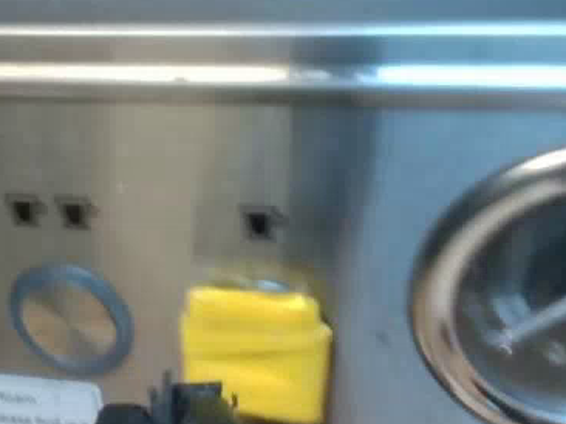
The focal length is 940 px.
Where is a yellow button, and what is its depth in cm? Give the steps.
Location: (254, 348)
Edge pixels: (181, 349), (330, 363)
Apparent size = √((330 - 181)² + (363 - 349)²) = 150 px
Real size ≈ 2.1 cm
Distance = focal length · real size / apparent size = 940 · 2.1 / 150 = 13.2 cm
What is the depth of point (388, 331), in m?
0.13
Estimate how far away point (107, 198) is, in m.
0.13
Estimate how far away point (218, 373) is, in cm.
13.7
